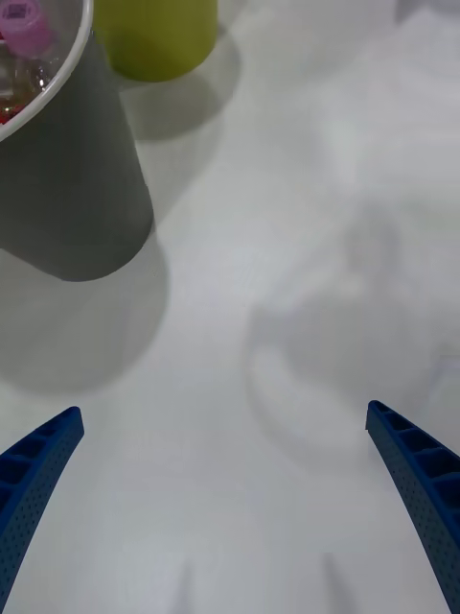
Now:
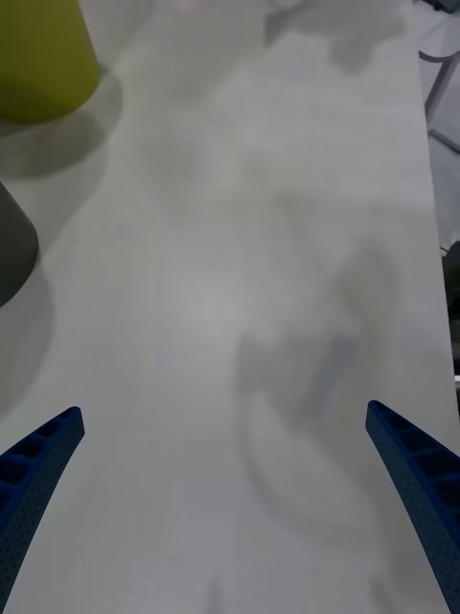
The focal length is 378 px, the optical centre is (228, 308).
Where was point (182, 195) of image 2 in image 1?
[298, 182]
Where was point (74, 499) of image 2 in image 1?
[186, 459]
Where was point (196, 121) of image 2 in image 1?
[317, 103]
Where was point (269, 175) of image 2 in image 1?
[388, 173]
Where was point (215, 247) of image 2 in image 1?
[328, 241]
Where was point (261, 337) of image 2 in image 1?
[367, 337]
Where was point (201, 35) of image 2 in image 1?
[327, 3]
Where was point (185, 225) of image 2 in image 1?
[300, 215]
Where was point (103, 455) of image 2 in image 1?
[213, 424]
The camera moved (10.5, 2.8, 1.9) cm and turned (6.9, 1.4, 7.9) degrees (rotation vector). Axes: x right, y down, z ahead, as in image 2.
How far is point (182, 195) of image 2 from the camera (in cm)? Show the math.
Match in image 1: (298, 182)
Lens distortion: small
With the camera's turn undone = (298, 182) rotated by (-6.9, -1.4, -7.9) degrees = (272, 224)
Parallax in x = 272 - 182 = 90 px
Pixels from centre = 272 - 228 = 44 px
Depth = (focal length × move right - pixels from centre × move ahead) / parallax = (378 × 10.5 - 44 × 1.9) / 90 = (3969 - 83.6) / 90 = 3885.4 / 90 = 43.2 cm
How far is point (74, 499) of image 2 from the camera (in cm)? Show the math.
Match in image 1: (186, 459)
Lens distortion: small
With the camera's turn undone = (186, 459) rotated by (-6.9, -1.4, -7.9) degrees = (200, 520)
Parallax in x = 200 - 74 = 126 px
Pixels from centre = 200 - 228 = -28 px
Depth = (focal length × move right - pixels from centre × move ahead) / parallax = (378 × 10.5 - (-28) × 1.9) / 126 = (3969 - (-53.2)) / 126 = 4022.2 / 126 = 31.9 cm
